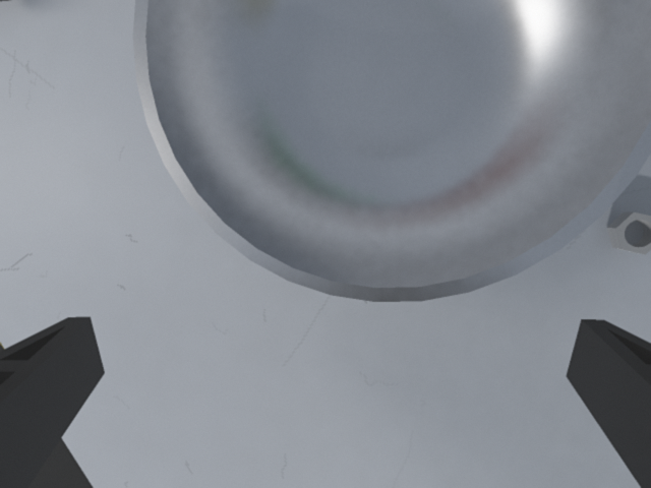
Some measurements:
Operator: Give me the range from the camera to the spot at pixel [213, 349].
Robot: About 13.4 centimetres
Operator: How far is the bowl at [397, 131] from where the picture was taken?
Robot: About 11.6 centimetres
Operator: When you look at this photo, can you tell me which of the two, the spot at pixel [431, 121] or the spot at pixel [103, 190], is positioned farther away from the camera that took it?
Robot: The spot at pixel [103, 190]
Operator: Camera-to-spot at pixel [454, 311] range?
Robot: About 12.1 centimetres
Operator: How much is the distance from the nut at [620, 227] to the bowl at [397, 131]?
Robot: About 6.1 centimetres
